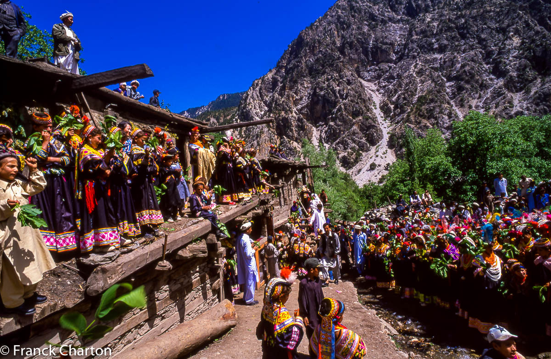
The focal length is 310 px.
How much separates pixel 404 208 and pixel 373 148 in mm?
64126

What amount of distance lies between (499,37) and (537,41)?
11.0 m

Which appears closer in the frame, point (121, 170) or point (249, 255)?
point (121, 170)

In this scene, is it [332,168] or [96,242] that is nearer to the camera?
[96,242]

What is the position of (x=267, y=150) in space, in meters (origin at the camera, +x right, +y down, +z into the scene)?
(-0.53, -1.92, 20.26)

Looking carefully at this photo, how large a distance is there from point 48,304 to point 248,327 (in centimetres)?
425

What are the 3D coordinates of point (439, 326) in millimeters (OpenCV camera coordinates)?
(3703, 3328, 6994)

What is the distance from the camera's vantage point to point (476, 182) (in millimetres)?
20313

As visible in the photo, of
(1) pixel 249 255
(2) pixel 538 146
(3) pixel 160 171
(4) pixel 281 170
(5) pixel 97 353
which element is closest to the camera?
(5) pixel 97 353

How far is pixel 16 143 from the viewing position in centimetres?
421

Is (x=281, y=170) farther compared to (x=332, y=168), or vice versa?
(x=332, y=168)

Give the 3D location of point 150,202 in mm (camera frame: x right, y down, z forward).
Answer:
(-2239, 415, 5516)

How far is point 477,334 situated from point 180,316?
230 inches

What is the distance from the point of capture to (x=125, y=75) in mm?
4374

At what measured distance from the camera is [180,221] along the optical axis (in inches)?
258

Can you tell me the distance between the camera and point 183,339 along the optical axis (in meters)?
5.02

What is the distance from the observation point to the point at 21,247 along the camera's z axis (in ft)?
9.84

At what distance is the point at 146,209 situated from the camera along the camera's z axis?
5430 millimetres

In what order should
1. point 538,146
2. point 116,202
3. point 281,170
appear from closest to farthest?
point 116,202 → point 281,170 → point 538,146

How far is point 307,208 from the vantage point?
732 inches

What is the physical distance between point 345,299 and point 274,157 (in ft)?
31.3

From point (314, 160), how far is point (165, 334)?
4247cm

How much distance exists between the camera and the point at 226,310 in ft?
20.9
